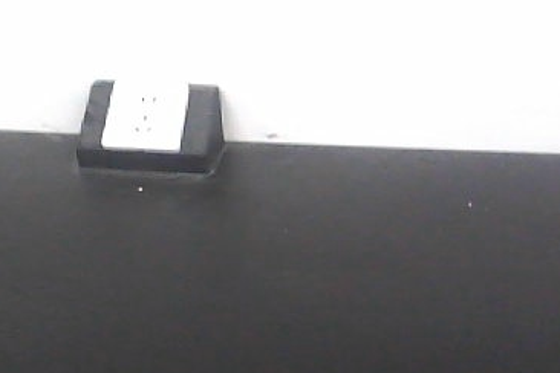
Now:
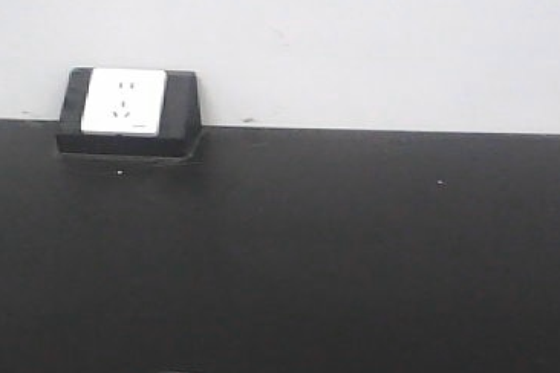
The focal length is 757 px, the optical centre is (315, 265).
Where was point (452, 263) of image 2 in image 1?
[485, 291]
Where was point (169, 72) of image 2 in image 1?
[192, 86]
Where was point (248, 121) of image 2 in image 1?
[272, 137]
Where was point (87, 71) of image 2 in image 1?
[109, 83]
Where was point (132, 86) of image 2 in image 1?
[154, 100]
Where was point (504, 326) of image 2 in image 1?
[541, 361]
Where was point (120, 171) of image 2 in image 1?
[140, 188]
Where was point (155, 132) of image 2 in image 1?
[177, 147]
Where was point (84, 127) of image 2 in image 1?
[105, 142]
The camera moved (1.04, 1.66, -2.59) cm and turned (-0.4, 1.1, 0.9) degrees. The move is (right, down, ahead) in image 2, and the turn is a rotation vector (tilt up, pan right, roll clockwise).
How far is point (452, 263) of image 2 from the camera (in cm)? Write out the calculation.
Same point in image 1: (485, 291)
Lens distortion: small
Without the rotation = (485, 291) rotated by (0.4, -1.1, -0.9) degrees = (470, 283)
Shift in y = 283 - 263 = 20 px
Pixels from centre = 283 - 265 = 18 px
Depth = (focal length * move down - pixels from centre * move ahead) / shift = (757 * 1.66 - 18 * (-2.59)) / 20 = (1256.62 - (-46.62)) / 20 = 1303.24 / 20 = 65.2 cm
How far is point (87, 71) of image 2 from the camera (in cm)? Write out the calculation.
Same point in image 1: (109, 83)
Lens distortion: small
Without the rotation = (109, 83) rotated by (0.4, -1.1, -0.9) degrees = (90, 80)
Shift in y = 80 - 71 = 9 px, too small to triangulate
Depth ≈ 86.9 cm
